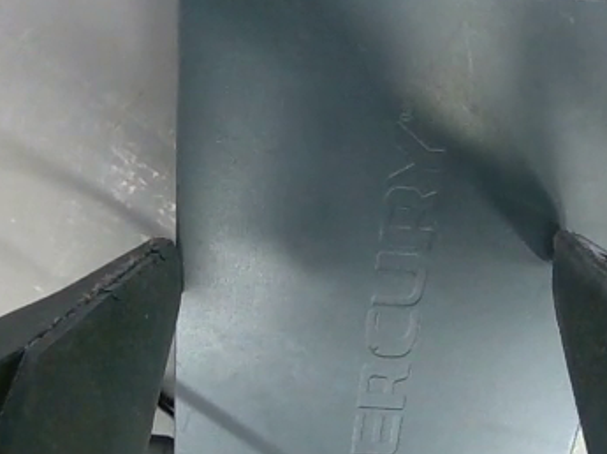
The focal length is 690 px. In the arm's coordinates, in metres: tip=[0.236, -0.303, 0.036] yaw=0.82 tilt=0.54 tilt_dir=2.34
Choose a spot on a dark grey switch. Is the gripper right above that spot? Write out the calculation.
Dark grey switch: at (394, 132)
Spot straight below the gripper: (363, 253)
Offset right in the image ≈ 0.007 m
Offset up in the image ≈ 0.027 m
Image right, in the arm's axes = (cos(yaw), sin(yaw)) = (cos(0.82), sin(0.82)) = (0.682, 0.731)
Image up, in the arm's axes = (-sin(yaw), cos(yaw)) = (-0.731, 0.682)
Move = offset right × image right + offset up × image up = 0.007 × (0.682, 0.731) + 0.027 × (-0.731, 0.682) = (-0.015, 0.024) m
Target = tip + move = (0.236, -0.303) + (-0.015, 0.024) = (0.221, -0.279) m
Distance to move = √((-0.015)² + 0.024²) = 0.028 m
Lined up (within 0.02 m)? 0.028 ≥ 0.02, so no
